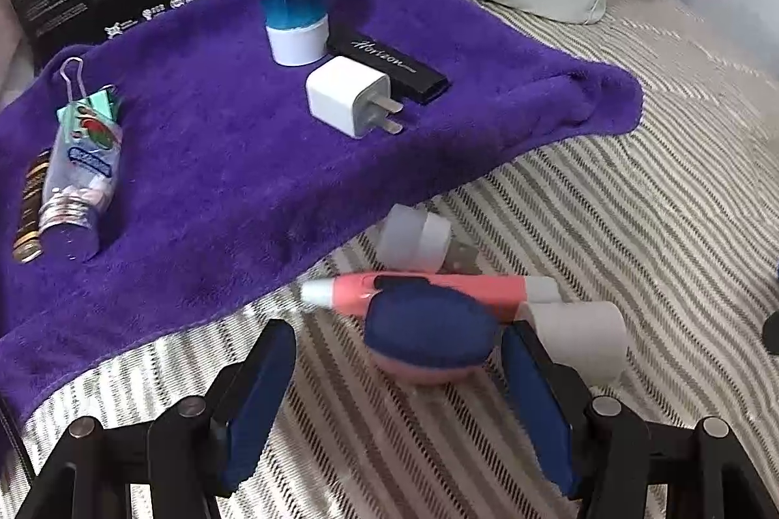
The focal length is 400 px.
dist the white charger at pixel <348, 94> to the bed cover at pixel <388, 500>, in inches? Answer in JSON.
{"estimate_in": 5.9}
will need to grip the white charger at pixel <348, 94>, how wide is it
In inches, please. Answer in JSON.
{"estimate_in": 1.6}
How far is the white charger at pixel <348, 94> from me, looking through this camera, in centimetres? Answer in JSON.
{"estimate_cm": 15.9}
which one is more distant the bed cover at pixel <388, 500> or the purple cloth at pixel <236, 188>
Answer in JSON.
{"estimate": "purple cloth"}
